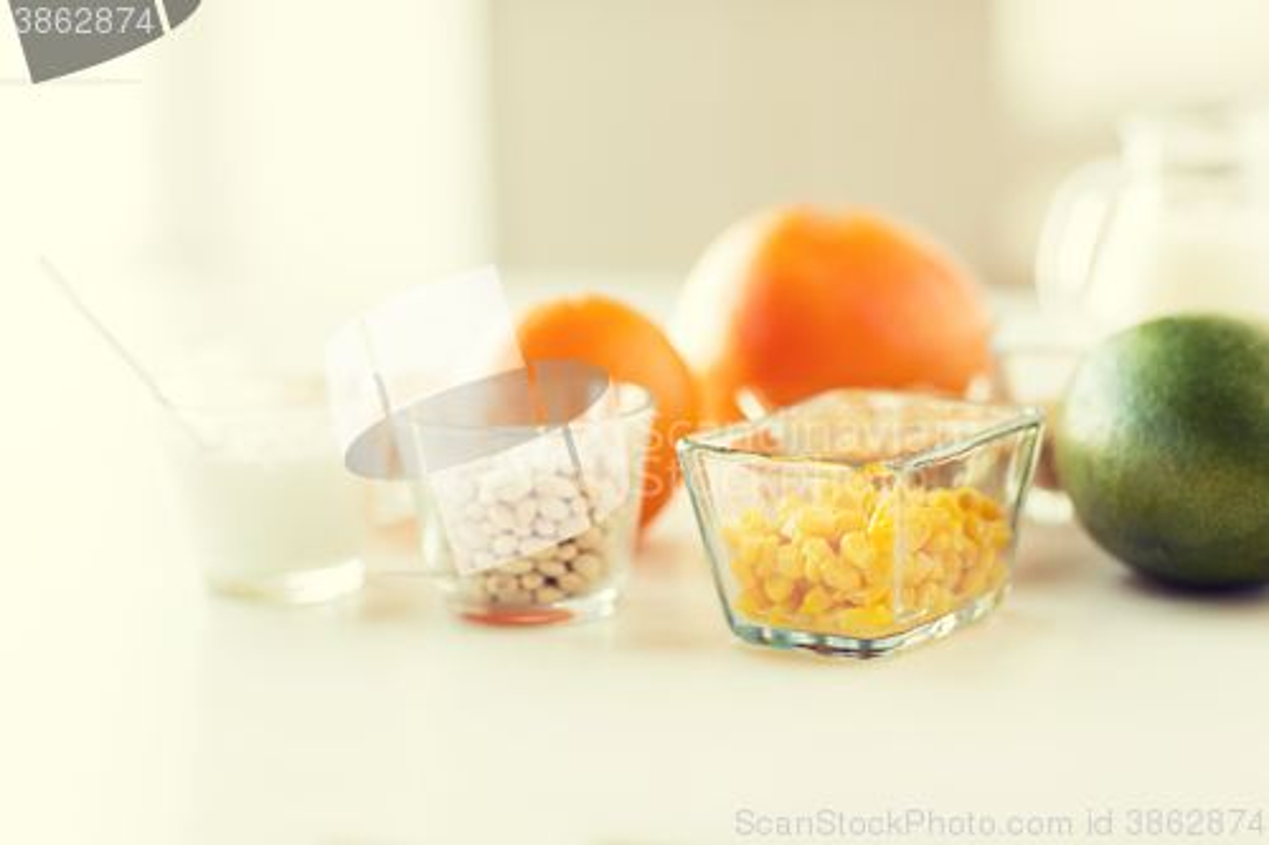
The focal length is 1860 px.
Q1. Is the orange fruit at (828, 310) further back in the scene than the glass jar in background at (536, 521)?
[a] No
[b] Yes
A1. b

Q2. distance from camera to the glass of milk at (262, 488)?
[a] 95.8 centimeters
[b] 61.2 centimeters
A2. b

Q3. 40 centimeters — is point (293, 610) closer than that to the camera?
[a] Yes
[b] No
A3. b

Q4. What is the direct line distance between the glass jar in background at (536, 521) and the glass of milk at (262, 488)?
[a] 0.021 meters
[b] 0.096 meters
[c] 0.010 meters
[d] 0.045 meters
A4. b

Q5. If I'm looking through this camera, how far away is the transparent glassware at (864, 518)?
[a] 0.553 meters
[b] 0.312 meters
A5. a

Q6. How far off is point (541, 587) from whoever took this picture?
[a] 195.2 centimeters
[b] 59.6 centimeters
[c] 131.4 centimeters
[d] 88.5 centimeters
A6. b

